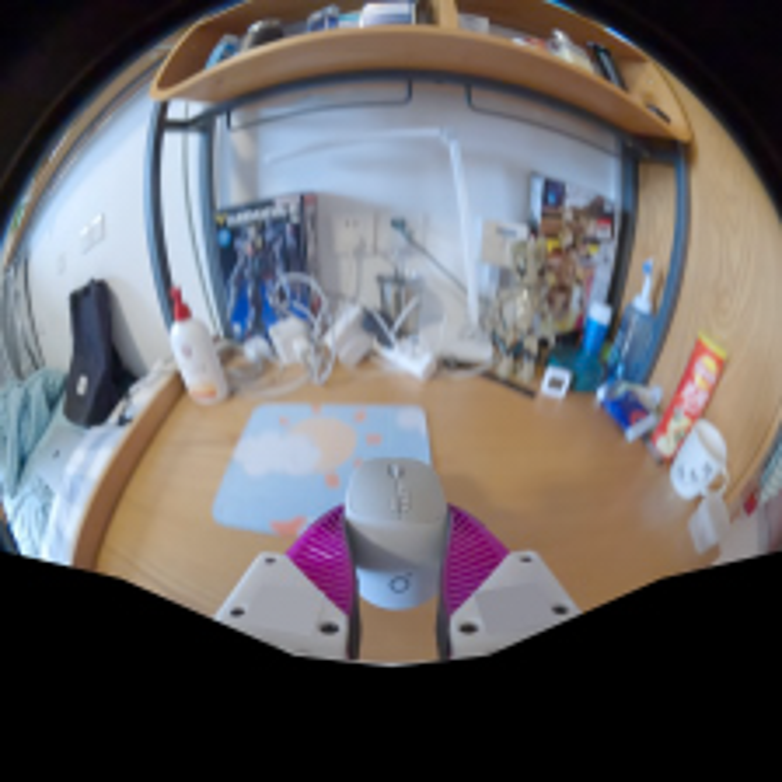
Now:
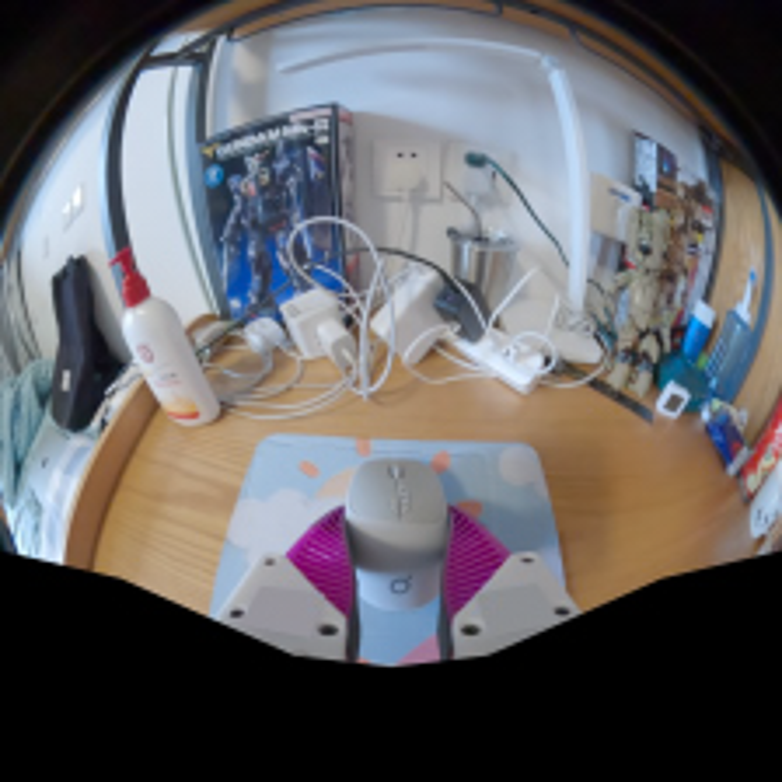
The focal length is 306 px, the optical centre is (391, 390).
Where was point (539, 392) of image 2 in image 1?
[440, 383]
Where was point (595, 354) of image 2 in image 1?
[488, 353]
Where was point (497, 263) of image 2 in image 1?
[409, 296]
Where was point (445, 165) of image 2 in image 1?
[377, 229]
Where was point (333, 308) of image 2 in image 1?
[302, 331]
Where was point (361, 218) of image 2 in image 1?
[322, 269]
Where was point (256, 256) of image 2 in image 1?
[252, 295]
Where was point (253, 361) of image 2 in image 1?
[249, 366]
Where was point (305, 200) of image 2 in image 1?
[284, 260]
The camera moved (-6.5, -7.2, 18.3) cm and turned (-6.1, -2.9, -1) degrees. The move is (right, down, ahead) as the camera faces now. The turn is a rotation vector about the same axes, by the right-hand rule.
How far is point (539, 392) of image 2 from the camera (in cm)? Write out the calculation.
Same point in image 1: (440, 383)
Lens distortion: too large to triangulate
Estimated depth: about 31.3 cm
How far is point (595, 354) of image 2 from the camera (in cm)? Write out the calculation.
Same point in image 1: (488, 353)
Lens distortion: too large to triangulate
Estimated depth: about 33.5 cm
